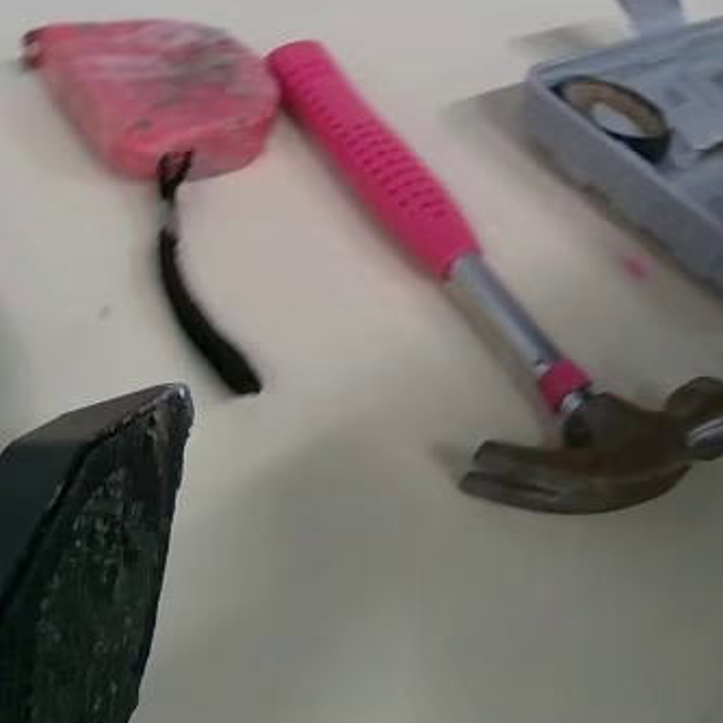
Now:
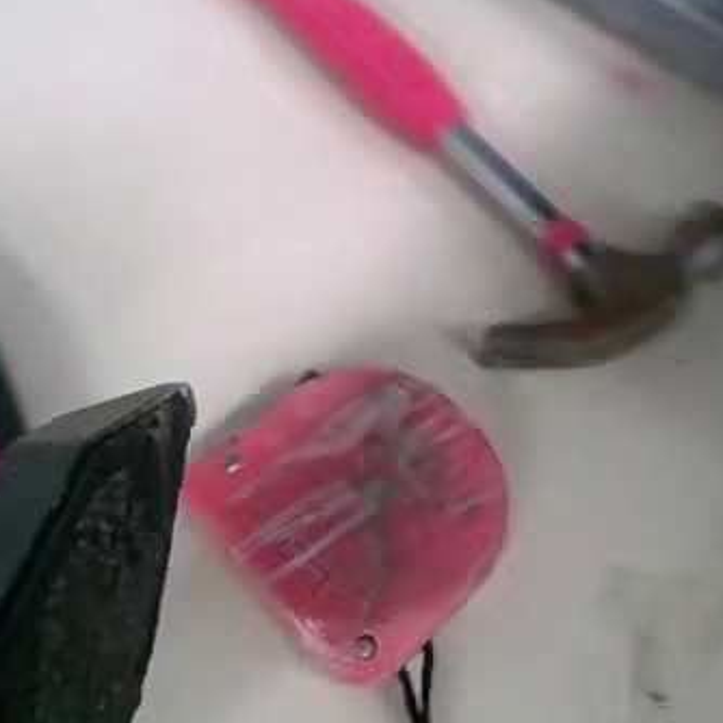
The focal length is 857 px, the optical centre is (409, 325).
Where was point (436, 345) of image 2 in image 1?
[421, 460]
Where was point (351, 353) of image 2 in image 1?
[324, 448]
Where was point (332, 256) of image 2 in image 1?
[322, 349]
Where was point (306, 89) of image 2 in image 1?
[324, 197]
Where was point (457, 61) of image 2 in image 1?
[474, 211]
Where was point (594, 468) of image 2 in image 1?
[572, 628]
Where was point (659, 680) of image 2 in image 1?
out of view
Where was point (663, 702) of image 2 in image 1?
out of view
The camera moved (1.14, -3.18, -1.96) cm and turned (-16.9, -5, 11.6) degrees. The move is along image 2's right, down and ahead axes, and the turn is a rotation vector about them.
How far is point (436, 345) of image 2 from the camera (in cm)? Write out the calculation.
Same point in image 1: (421, 460)
Lens distortion: small
Without the rotation = (421, 460) rotated by (16.9, 5, -11.6) degrees = (497, 194)
Parallax in y = 194 − 345 = -151 px
Pixels from centre = 194 − 325 = -131 px
Depth = (focal length × move down − pixels from centre × move ahead) ÷ parallax = (857 × (-3.18) − (-131) × (-1.96)) ÷ (-151) = (-2725.26 − 256.76) ÷ (-151) = -2982.02 ÷ (-151) = 19.7 cm
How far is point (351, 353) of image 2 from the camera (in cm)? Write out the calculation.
Same point in image 1: (324, 448)
Lens distortion: small
Without the rotation = (324, 448) rotated by (16.9, 5, -11.6) degrees = (400, 202)
Parallax in y = 202 − 353 = -151 px
Pixels from centre = 202 − 325 = -123 px
Depth = (focal length × move down − pixels from centre × move ahead) ÷ parallax = (857 × (-3.18) − (-123) × (-1.96)) ÷ (-151) = (-2725.26 − 241.08) ÷ (-151) = -2966.34 ÷ (-151) = 19.6 cm
